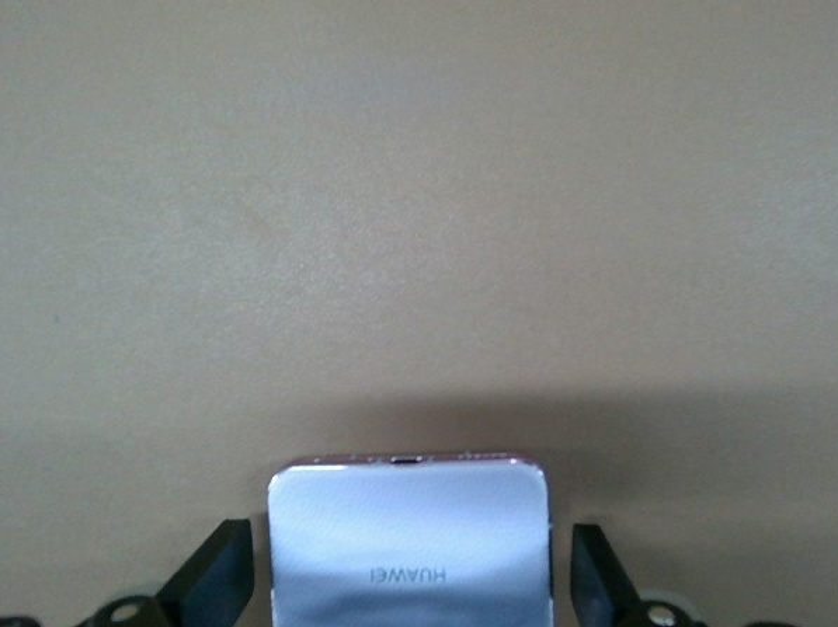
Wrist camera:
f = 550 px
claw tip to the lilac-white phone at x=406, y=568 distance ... 2.4 centimetres
